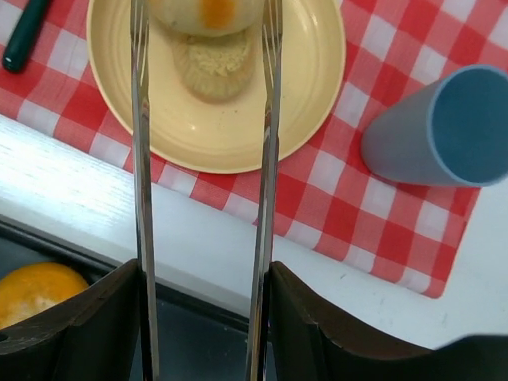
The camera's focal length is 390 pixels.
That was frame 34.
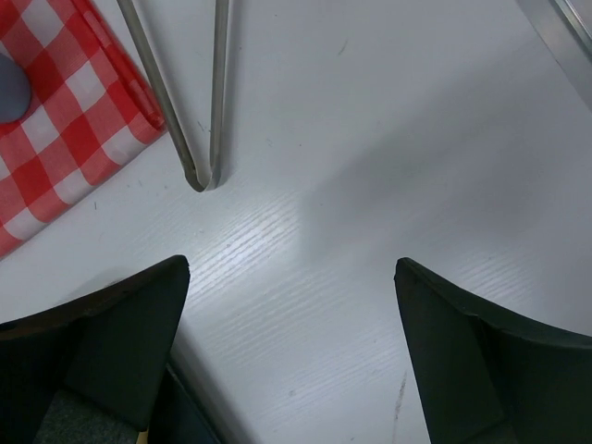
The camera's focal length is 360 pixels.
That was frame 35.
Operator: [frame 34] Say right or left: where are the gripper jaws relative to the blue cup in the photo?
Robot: left
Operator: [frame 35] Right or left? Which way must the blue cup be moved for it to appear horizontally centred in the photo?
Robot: right
